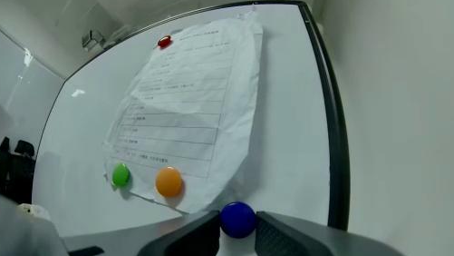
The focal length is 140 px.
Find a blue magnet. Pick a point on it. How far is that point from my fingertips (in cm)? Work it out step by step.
Where the fingertips would meet: pixel (226, 211), depth ≈ 10.7 cm
Blue magnet: pixel (237, 220), depth ≈ 9.2 cm
Forward = object depth - fingertip depth = 9.2 - 10.7 = -1.5 cm
Right of the fingertips ≈ 0.9 cm
Down from the fingertips ≈ 0.0 cm
Total distance = √(forward² + right² + down²) = √((-1.5)² + 0.9² + 0.0²) = 1.7 cm
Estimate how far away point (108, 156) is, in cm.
15.1
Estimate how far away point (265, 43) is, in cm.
15.9
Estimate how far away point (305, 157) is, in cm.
11.3
